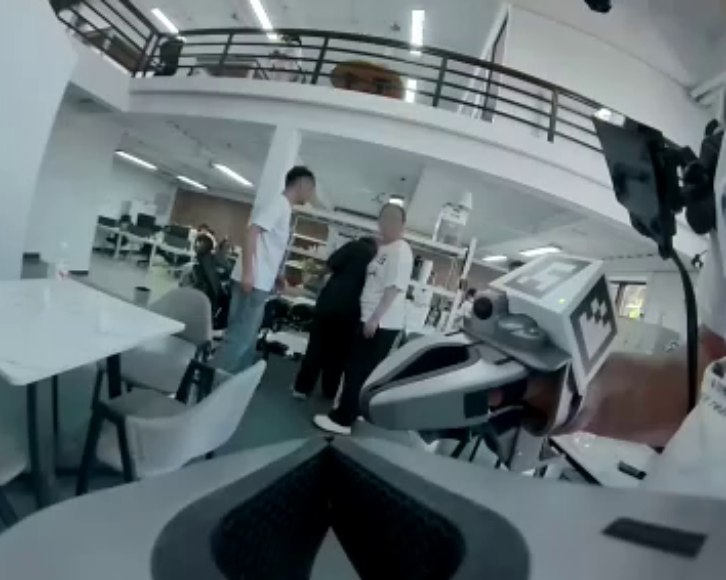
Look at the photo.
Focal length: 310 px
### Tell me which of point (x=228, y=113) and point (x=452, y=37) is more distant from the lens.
point (x=452, y=37)

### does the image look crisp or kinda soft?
soft and a bit blurry

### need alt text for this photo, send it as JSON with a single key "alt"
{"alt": "Wide-angle view of an office with people standing near shelves, a white table with chairs on the left, and a gripper with a marker cube in the foreground"}

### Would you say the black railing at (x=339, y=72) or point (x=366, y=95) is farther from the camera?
the black railing at (x=339, y=72)

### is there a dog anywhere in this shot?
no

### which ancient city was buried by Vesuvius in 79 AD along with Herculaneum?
Pompeii

